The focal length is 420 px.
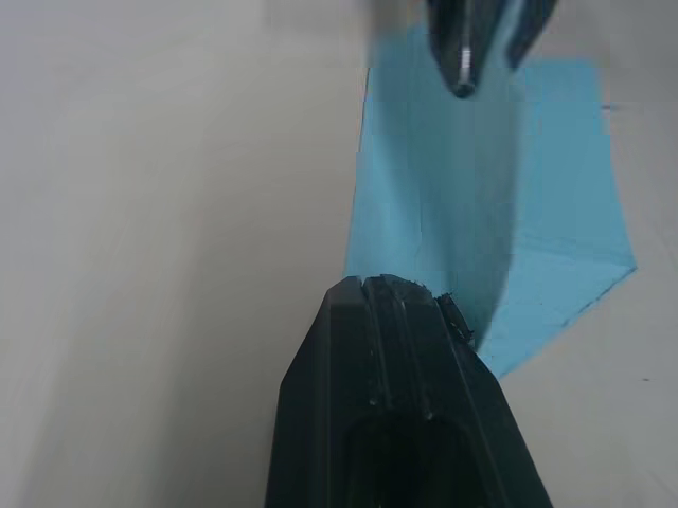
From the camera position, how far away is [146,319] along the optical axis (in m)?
0.09

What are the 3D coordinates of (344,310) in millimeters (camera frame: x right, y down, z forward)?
(1, 9, 68)

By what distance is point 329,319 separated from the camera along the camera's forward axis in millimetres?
66

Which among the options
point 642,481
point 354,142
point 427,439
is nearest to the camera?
point 427,439

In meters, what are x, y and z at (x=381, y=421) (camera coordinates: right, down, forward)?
(0.006, 0.023, 0.056)

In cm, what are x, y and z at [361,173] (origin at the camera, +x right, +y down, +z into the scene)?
(0.6, -2.1, 11.0)

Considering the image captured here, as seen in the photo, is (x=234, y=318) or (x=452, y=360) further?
(x=234, y=318)

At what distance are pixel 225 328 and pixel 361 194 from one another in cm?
4.7

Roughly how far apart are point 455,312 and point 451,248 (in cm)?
2.5

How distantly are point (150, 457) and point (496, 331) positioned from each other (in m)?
0.07

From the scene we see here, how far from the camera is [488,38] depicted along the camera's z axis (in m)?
0.07

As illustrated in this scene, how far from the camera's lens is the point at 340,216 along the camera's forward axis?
110mm

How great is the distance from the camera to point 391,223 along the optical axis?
0.10m

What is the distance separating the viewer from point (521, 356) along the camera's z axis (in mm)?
81

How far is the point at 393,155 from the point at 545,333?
55mm

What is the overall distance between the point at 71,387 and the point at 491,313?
3.45 inches

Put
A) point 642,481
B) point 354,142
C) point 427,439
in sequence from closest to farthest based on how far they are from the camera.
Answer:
1. point 427,439
2. point 642,481
3. point 354,142

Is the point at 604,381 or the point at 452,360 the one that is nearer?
the point at 452,360

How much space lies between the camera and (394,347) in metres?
0.06

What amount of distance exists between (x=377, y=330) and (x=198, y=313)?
0.05m

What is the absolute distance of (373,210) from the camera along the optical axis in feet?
0.34

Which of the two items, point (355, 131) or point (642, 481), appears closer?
point (642, 481)

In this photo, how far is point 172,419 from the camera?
0.273 ft
